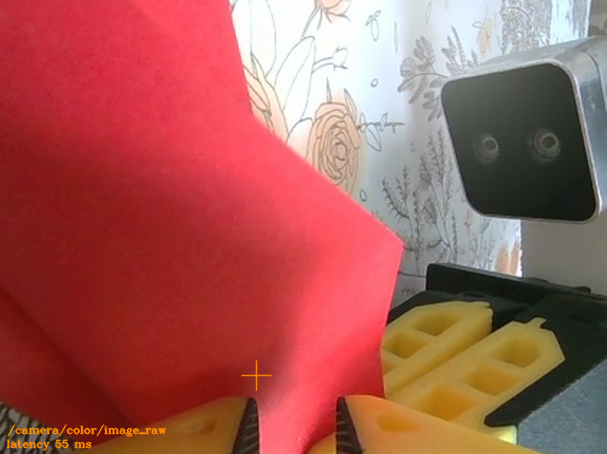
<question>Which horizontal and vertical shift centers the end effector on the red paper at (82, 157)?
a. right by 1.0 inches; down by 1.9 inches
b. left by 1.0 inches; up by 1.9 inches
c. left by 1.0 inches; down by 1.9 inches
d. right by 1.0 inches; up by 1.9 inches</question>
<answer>b</answer>
